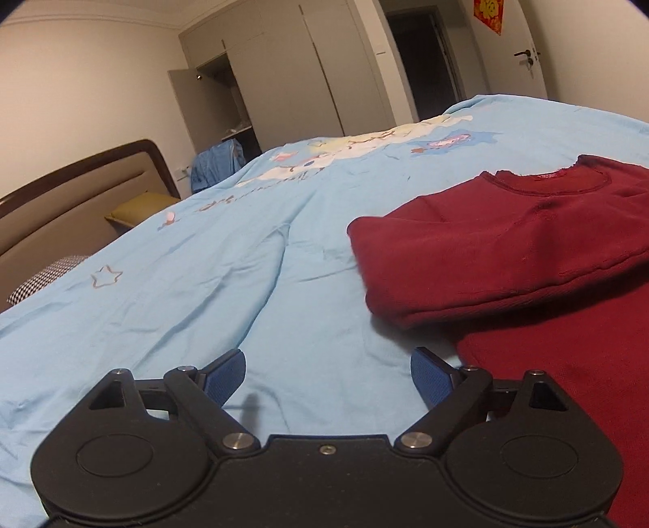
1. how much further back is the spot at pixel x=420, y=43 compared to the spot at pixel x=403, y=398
roughly 2953 mm
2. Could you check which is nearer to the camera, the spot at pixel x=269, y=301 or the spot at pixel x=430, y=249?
the spot at pixel x=430, y=249
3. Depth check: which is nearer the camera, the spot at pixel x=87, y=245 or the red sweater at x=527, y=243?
the red sweater at x=527, y=243
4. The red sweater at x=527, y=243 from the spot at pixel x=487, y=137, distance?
roughly 559 mm
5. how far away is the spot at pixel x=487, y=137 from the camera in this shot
roughly 578 mm
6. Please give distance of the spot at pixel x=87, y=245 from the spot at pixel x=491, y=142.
roughly 1737 mm
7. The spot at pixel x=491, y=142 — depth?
roughly 525 mm
